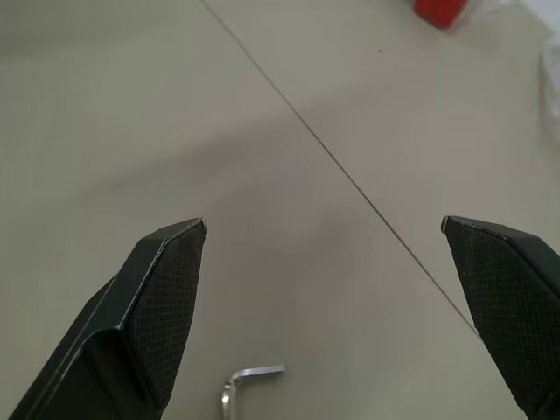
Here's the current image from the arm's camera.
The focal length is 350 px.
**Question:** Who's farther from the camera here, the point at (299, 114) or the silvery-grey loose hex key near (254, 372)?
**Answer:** the point at (299, 114)

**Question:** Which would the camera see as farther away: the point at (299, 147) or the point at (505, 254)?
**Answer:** the point at (299, 147)

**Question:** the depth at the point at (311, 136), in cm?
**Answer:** about 24.7 cm

